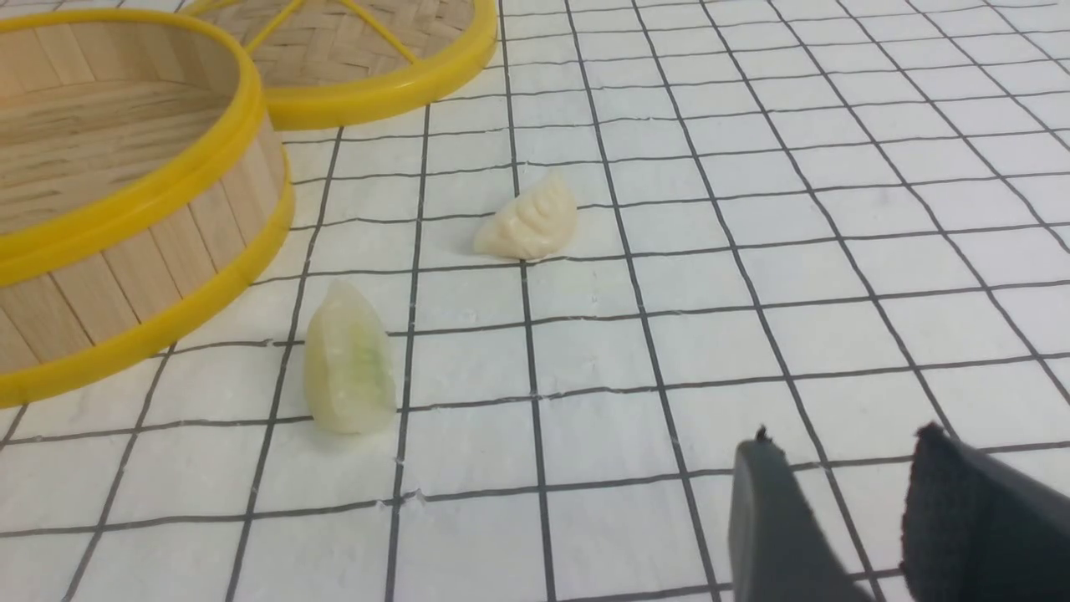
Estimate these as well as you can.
Can you measure the dumpling at (349, 361) to the steamer at (142, 197) (cm)? Digits only.
9.8
What's the minimum gripper opening that fits around the dumpling at (349, 361) (cm)? Digits only.
3.2
Estimate depth: the dumpling at (349, 361). Use cm. Digits only.
27.6
How far is the steamer at (142, 197) from where the picture was taken (cm)? Digits only.
28.2
